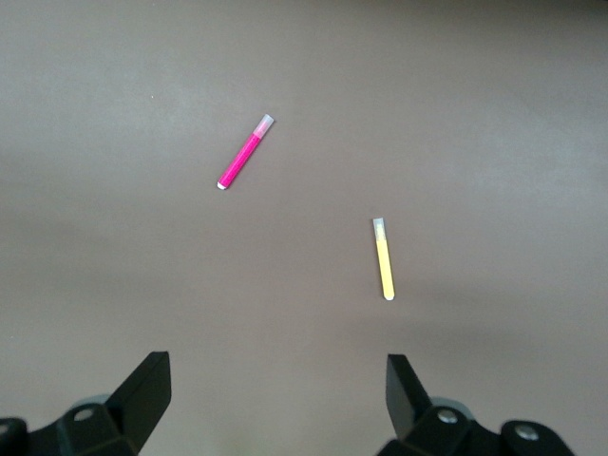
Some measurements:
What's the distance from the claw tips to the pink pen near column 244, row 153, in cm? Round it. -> 44 centimetres.
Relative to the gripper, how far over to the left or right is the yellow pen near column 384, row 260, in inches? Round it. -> Right: 5 inches.
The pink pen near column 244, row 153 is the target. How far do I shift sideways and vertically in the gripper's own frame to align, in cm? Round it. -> Left: 8 centimetres, up: 13 centimetres.
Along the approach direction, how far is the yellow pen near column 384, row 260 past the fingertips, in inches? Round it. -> 16 inches.
